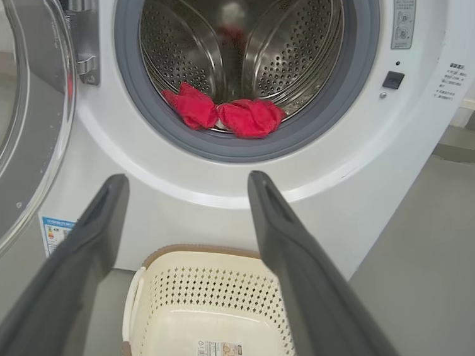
From one end to the other, the red cloth at x=252, y=118 is roughly 4.1 inches.
